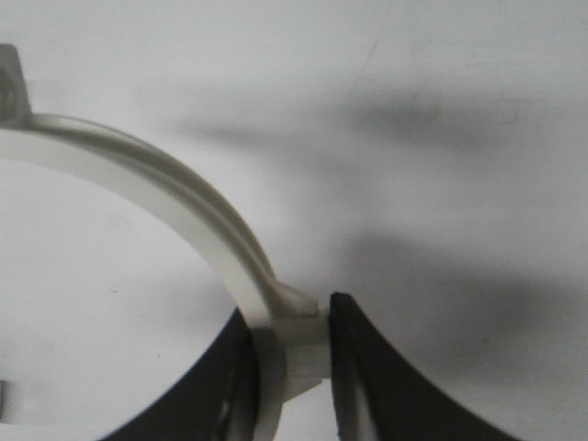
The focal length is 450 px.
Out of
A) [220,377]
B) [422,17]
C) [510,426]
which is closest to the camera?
[220,377]

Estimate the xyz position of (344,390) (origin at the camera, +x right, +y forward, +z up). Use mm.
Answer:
(9, 73, -29)

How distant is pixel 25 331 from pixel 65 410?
40 mm

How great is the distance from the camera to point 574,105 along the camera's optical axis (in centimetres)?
18.0

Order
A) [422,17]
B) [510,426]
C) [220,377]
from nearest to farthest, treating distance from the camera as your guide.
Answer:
[220,377] < [422,17] < [510,426]

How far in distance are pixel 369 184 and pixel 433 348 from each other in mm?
76

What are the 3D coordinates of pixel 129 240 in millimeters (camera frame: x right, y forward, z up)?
(-69, 193, -13)

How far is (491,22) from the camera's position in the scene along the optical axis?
0.18m

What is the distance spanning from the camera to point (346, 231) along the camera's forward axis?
0.19m

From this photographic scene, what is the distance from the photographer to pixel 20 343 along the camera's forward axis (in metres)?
0.20

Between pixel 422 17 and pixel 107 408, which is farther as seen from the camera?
pixel 107 408

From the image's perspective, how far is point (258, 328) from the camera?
96mm

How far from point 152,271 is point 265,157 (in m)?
0.07

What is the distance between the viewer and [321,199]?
18.8cm

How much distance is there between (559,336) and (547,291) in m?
0.02

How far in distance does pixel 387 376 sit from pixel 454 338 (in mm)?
133

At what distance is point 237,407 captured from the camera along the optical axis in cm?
6.9

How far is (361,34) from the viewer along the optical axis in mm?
179

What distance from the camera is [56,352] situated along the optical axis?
0.20 m

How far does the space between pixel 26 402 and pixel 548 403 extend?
0.23 meters

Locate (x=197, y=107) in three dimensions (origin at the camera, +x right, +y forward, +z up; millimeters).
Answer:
(-38, 185, 42)

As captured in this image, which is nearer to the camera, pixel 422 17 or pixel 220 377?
pixel 220 377
